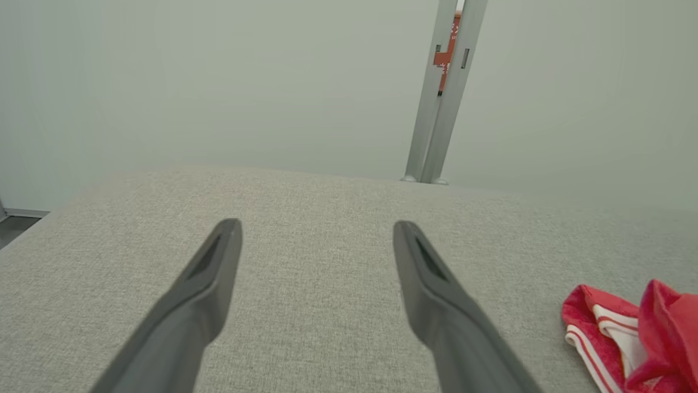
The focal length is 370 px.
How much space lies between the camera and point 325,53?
27.18 inches

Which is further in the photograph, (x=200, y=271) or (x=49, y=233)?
(x=49, y=233)

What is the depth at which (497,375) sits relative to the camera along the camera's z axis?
6.4cm

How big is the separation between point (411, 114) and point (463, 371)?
72.0cm

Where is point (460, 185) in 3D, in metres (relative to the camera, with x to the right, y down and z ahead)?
(0.241, -0.024, 0.834)

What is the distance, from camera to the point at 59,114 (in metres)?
0.714

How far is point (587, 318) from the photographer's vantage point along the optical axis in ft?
0.882

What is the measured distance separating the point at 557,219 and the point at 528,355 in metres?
0.223

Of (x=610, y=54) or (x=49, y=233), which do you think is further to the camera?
(x=610, y=54)

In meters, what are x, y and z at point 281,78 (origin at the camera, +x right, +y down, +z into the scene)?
(-0.130, -0.228, 0.708)

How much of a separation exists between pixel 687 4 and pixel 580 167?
0.320 meters

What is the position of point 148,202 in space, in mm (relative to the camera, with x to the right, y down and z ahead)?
(-212, 6, 369)

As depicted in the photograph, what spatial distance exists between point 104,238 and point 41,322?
10.1 cm

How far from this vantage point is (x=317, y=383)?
0.689ft

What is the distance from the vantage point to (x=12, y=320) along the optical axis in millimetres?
220

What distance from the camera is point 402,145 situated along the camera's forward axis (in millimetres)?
781

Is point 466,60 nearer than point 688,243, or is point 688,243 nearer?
point 688,243

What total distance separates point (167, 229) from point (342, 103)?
0.487 m

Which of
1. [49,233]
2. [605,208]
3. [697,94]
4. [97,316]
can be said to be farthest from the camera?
[697,94]

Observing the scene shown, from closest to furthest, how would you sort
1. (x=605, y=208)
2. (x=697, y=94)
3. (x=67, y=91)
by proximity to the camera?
(x=605, y=208), (x=67, y=91), (x=697, y=94)

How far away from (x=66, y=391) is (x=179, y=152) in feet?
2.140

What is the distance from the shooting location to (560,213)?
0.443 meters

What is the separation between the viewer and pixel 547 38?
696 mm
